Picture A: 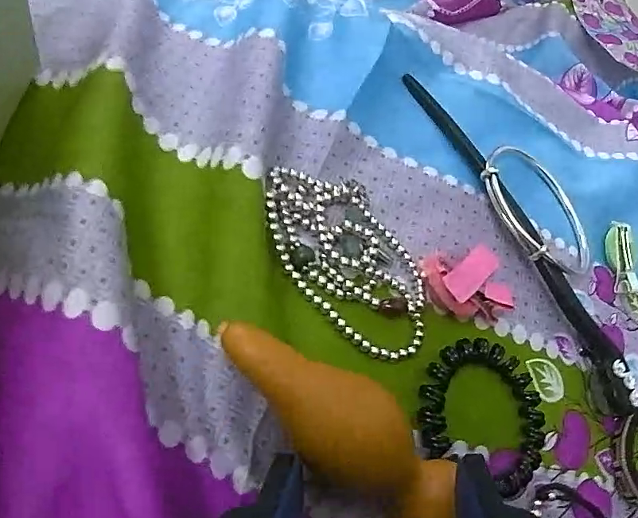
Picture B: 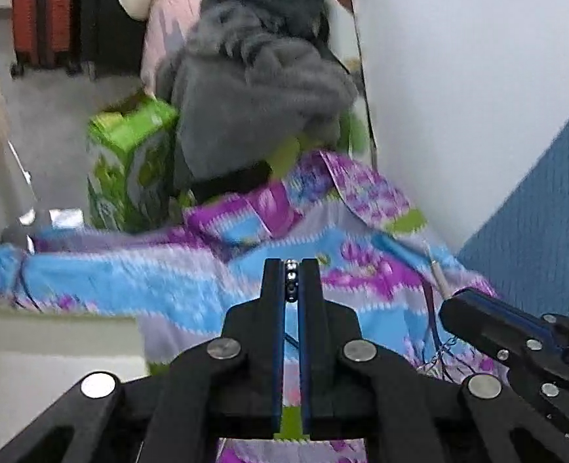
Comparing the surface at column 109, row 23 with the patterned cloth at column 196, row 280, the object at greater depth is the surface at column 109, row 23.
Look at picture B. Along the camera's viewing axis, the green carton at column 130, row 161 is 29.2 inches out.
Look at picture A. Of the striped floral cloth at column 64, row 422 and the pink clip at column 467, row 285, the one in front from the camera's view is the striped floral cloth.
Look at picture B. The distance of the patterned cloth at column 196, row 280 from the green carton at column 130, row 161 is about 14.4 inches.
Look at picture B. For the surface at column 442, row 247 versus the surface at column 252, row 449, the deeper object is the surface at column 442, row 247.
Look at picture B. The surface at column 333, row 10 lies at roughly 34.5 inches from the camera.
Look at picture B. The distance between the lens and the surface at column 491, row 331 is 6.0 inches.
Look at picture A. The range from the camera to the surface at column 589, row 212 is 8.5 inches.
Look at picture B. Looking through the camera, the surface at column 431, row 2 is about 26.5 inches away.
